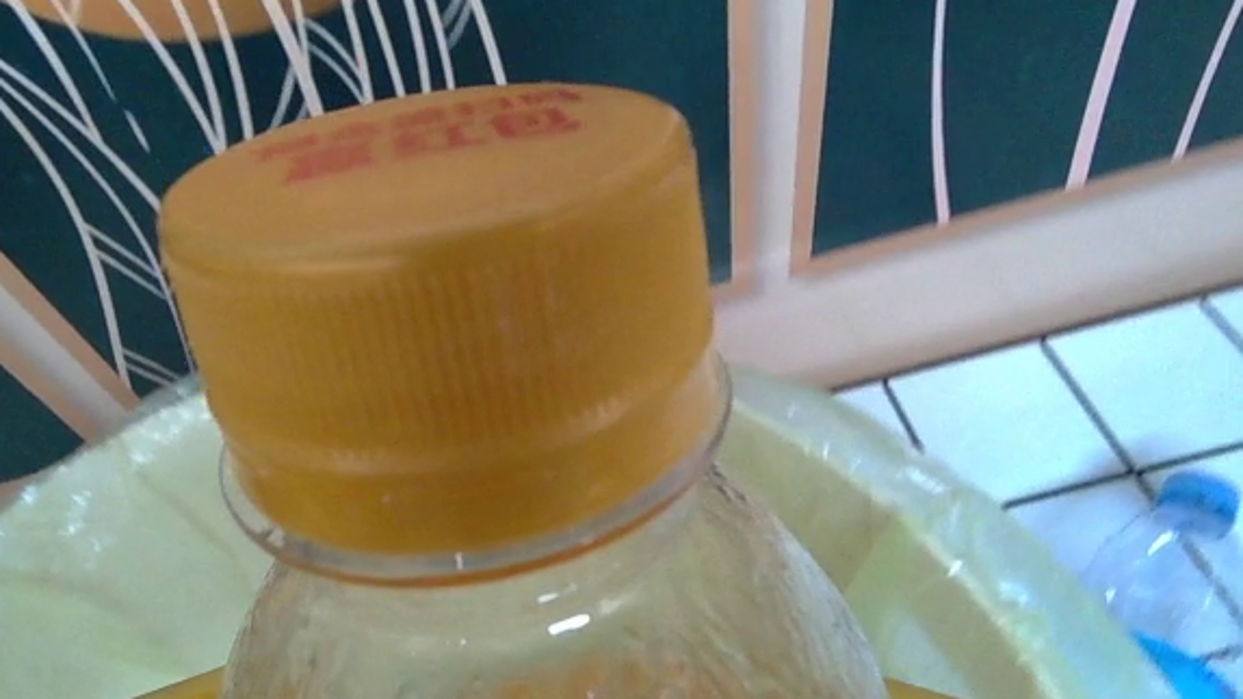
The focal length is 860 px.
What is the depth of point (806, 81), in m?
0.363
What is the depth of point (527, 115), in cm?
7.8
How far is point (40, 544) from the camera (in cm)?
20.7
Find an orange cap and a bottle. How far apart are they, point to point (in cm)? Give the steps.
Orange cap: pixel (442, 293), depth: about 5.6 cm
Bottle: pixel (542, 678), depth: about 6.4 cm
Difference across the image: about 2.9 cm
Depth difference = 6.4 - 5.6 = 0.8 cm
Straight-line distance = sqrt(difference across the image^2 + depth difference^2) = sqrt(2.9^2 + 0.8^2) = 3.0 cm
